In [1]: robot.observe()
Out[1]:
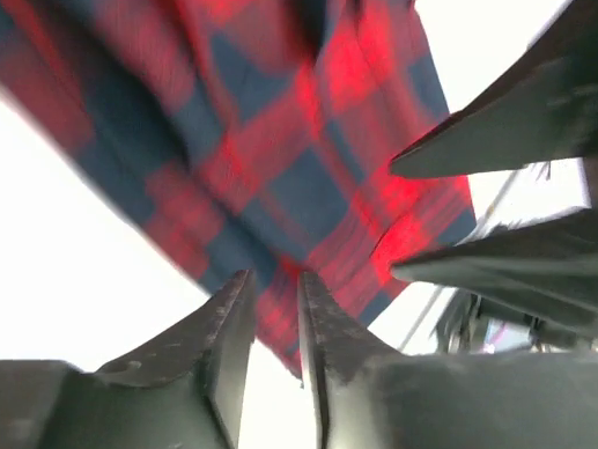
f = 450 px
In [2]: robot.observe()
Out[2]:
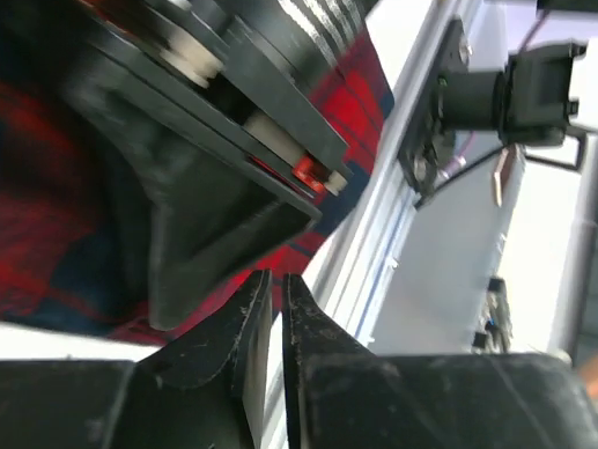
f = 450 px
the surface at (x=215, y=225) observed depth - 152 millimetres
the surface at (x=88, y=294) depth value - 178 millimetres
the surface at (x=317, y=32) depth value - 126 millimetres
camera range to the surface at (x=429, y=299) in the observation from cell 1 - 439 millimetres
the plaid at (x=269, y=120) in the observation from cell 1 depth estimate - 213 millimetres
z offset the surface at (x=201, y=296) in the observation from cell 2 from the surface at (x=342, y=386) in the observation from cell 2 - 144 millimetres
